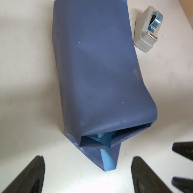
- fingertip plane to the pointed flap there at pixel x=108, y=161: 9.2 centimeters.
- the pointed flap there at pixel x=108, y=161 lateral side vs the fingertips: Right.
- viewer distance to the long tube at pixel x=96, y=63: 18.8 centimeters.
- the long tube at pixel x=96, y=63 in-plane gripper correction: Right: 1.4 centimeters, then up: 3.9 centimeters.
